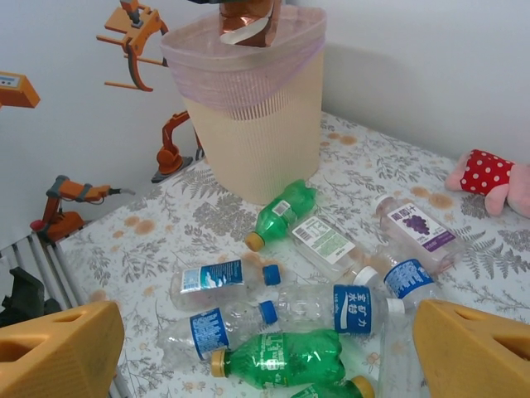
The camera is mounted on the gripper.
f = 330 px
(1) Direction in the image for moving the pink bin at column 249, row 109 to the green bottle? Answer up or down.
Options: down | up
Solution: down
(2) The pink bin at column 249, row 109: which way does the green bottle have to move to get there, right or left?
Options: left | right
Solution: left
